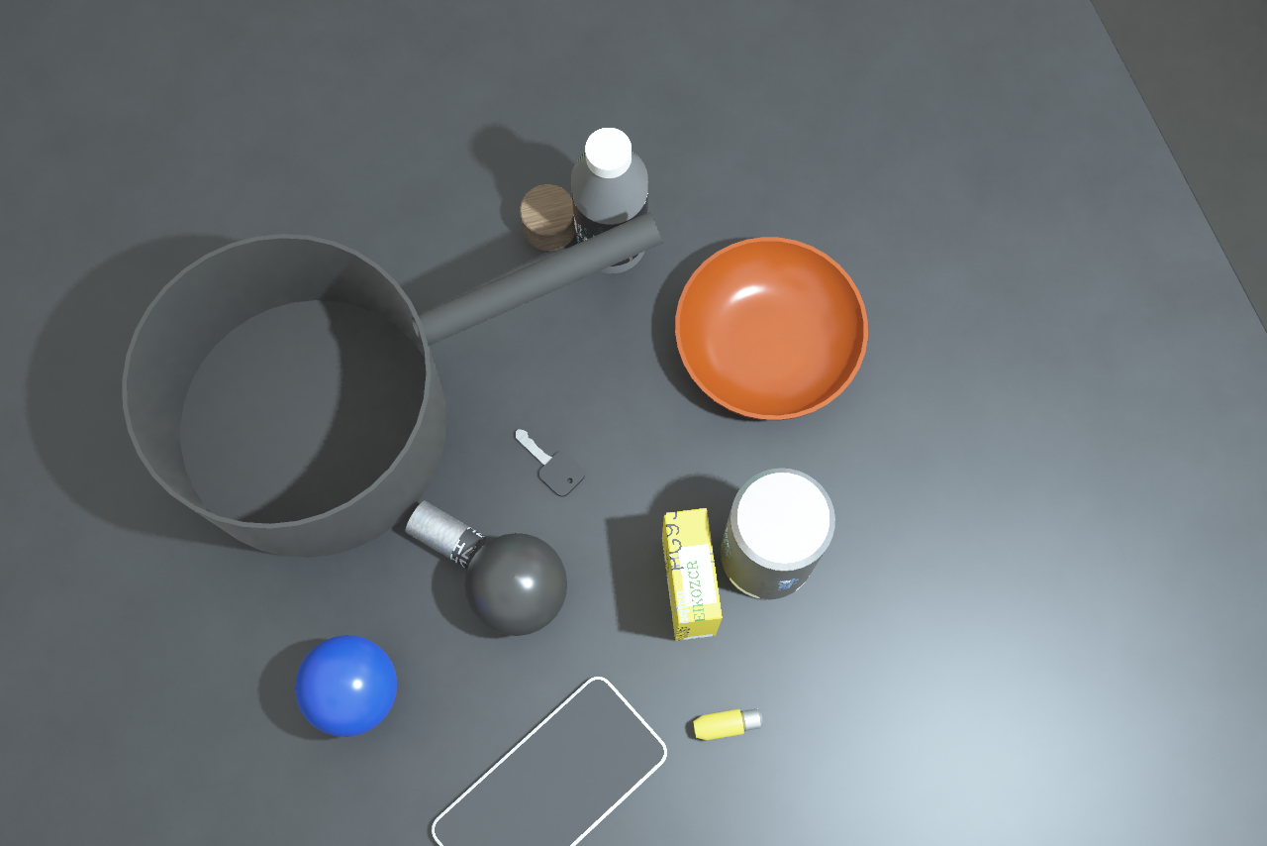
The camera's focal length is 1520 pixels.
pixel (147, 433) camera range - 39.9 inches
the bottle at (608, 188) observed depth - 39.7 inches
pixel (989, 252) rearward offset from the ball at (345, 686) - 6.0 inches
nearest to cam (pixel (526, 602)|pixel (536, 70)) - pixel (526, 602)
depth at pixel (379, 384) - 43.5 inches
